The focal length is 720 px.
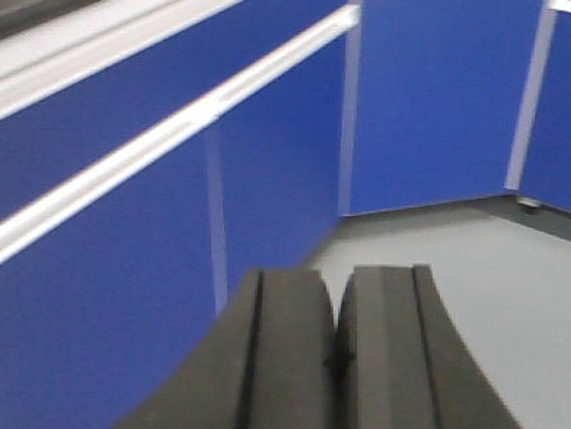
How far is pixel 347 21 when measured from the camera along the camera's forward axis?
47.16 inches

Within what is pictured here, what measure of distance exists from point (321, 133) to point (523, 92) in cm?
44.7

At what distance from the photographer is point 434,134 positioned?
141.7cm

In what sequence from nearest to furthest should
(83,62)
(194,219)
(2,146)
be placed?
1. (2,146)
2. (83,62)
3. (194,219)

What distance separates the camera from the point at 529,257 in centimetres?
151.6

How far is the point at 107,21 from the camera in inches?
28.38

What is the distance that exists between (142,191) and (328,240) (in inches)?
29.83

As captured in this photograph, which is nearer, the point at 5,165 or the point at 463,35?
the point at 5,165

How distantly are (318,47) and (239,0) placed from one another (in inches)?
10.13

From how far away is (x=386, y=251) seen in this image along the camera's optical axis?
5.008 feet

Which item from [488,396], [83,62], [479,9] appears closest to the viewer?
[488,396]

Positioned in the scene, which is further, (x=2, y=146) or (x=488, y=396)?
(x=2, y=146)

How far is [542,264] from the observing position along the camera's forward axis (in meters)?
1.50

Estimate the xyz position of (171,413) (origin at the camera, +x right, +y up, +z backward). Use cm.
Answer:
(-1.3, -2.2, -8.6)

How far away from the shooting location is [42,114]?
0.69 metres

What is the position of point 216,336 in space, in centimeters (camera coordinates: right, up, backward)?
(-0.9, -1.7, -10.2)

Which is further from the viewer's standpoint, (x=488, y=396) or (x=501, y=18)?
(x=501, y=18)

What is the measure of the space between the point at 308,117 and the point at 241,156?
204 millimetres

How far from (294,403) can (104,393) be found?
2.841ft

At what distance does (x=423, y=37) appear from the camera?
126.5 centimetres

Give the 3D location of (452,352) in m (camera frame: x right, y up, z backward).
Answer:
(0.022, -0.018, -0.098)

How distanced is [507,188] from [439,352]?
153.6cm

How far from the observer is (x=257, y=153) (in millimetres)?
1070
